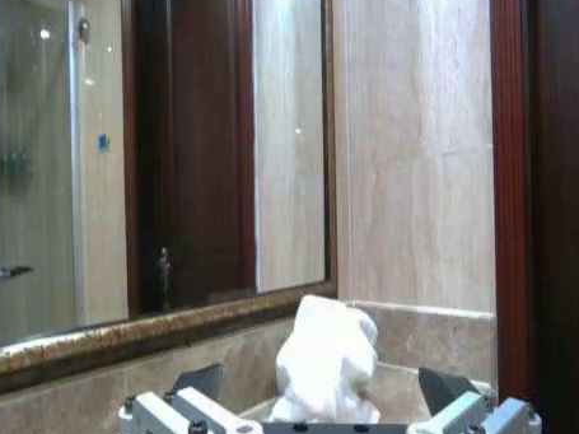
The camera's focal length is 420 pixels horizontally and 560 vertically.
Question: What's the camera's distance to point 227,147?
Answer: 5.1 ft

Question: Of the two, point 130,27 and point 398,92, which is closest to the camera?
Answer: point 398,92

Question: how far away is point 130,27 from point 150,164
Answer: 1.4 ft

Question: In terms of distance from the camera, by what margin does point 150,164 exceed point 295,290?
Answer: 2.9 ft

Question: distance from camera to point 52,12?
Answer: 6.9 ft

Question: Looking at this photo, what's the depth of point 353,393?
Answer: 2.4 ft

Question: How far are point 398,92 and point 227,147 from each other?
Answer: 2.3 ft

